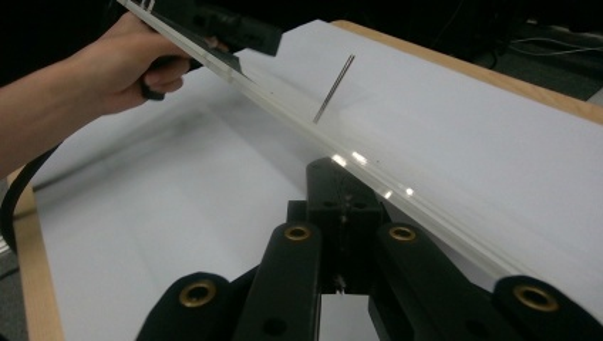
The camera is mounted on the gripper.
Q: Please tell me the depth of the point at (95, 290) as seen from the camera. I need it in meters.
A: 0.245 meters.
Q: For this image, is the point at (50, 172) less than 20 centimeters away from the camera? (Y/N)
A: N.
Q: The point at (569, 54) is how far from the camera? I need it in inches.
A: 61.3 inches.
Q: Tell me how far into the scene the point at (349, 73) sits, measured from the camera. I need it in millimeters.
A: 439 millimeters.
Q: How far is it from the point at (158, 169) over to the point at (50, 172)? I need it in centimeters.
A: 13.1 centimeters.
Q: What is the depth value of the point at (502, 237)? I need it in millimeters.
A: 244 millimeters.
